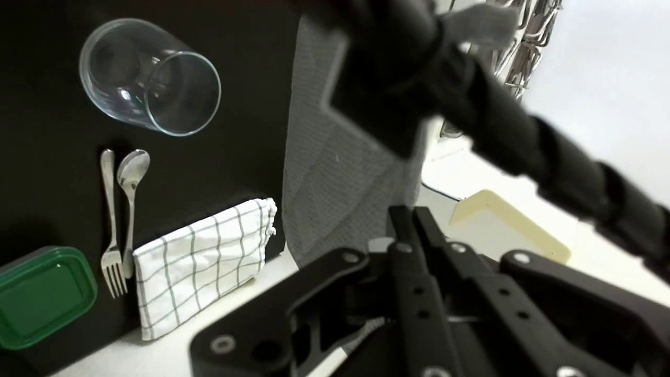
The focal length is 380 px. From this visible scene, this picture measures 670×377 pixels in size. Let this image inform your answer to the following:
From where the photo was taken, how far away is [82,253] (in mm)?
379

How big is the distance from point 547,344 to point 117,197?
437 mm

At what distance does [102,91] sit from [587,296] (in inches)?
14.90

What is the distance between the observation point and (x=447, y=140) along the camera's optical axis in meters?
0.700

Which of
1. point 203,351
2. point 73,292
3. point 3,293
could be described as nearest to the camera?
point 203,351

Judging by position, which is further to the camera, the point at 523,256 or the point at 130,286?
the point at 130,286

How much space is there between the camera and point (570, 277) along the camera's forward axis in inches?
4.33

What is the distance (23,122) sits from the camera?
319 millimetres

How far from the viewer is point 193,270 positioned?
21.23 inches

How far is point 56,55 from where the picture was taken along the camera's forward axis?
31.8cm

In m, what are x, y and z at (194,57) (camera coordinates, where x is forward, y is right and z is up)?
(0.306, -0.114, 0.106)

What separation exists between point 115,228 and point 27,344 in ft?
0.427

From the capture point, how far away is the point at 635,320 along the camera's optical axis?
93 mm

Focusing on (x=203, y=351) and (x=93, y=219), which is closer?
(x=203, y=351)

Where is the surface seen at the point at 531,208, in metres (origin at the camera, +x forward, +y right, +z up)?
(0.620, 0.312, -0.030)

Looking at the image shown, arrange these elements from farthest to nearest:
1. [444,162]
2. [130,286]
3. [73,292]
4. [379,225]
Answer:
[444,162]
[130,286]
[73,292]
[379,225]

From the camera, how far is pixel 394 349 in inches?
3.28

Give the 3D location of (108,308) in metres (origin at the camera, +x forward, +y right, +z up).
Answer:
(0.463, -0.276, -0.143)

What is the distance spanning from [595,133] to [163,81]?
1.120m

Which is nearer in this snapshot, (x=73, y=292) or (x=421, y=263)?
(x=421, y=263)

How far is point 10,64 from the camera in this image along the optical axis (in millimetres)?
296

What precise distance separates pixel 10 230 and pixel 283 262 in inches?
17.24

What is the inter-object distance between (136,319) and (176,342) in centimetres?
6.0
